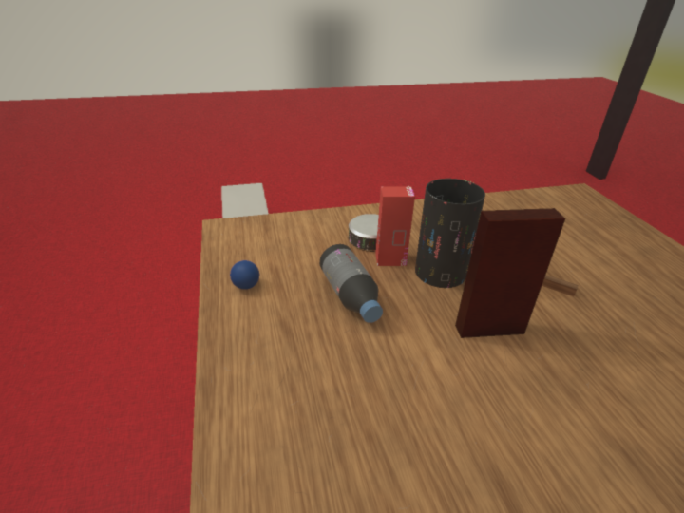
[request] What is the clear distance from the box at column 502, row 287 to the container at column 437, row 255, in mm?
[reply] 86
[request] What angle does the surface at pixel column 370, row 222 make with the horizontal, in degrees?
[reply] 0
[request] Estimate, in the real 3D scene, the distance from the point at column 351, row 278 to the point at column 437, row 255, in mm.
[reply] 147
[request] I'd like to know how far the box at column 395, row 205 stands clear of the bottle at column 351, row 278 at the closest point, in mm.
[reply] 45
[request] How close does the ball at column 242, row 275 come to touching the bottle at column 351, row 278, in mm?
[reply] 97
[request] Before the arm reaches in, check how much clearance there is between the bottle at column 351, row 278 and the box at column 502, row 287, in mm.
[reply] 108
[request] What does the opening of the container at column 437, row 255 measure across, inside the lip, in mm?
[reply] 84
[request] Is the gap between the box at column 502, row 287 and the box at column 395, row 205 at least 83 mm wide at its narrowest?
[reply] Yes.
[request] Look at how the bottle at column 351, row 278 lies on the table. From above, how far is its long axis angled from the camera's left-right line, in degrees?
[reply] 68
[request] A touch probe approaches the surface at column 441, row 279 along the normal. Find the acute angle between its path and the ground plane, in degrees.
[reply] 1
